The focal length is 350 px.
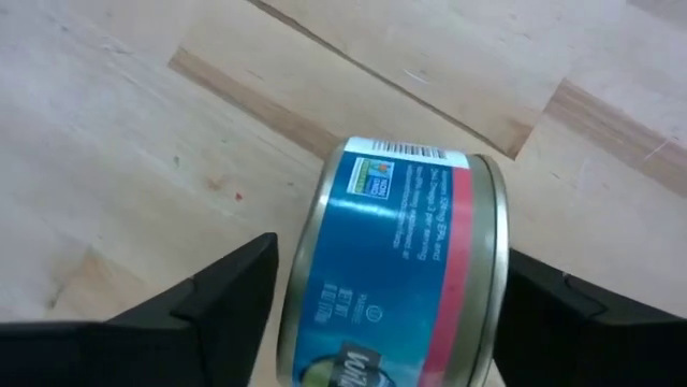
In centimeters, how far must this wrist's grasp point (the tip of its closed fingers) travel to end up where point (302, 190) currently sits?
5.7

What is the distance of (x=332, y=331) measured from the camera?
0.250 feet

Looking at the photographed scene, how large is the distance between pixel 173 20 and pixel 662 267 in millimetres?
244

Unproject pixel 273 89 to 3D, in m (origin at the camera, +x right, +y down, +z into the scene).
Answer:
(-0.031, -0.045, 0.156)

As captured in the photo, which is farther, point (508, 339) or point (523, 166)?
point (523, 166)

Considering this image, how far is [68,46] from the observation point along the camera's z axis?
15.8 cm

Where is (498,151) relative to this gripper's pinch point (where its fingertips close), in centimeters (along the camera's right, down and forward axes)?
(5.9, -3.6, 4.5)

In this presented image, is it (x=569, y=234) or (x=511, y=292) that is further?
(x=569, y=234)

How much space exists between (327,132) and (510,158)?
81 mm

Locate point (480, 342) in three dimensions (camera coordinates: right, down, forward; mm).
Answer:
(29, 31, 72)

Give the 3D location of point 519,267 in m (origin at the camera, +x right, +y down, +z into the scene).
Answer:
(0.040, 0.017, 0.079)

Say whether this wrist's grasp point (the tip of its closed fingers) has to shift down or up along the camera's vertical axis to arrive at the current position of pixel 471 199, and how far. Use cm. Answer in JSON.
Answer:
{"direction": "up", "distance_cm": 1.7}

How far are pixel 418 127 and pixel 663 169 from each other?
4.33 inches

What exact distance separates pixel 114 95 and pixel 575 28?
0.687 ft

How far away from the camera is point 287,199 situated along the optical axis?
0.510 feet

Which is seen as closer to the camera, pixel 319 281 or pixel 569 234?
pixel 319 281

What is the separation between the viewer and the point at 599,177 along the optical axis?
6.04 inches

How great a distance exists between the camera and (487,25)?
155 millimetres

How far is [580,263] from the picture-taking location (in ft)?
0.502

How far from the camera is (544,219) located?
0.504 feet

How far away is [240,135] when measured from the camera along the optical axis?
0.512 feet

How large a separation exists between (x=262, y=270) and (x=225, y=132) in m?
0.086

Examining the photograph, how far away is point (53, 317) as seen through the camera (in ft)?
0.514

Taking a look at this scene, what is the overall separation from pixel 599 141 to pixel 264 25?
0.158m

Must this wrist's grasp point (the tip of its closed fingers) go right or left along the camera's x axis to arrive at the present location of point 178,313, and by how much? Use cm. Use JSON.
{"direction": "left", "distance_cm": 3.9}
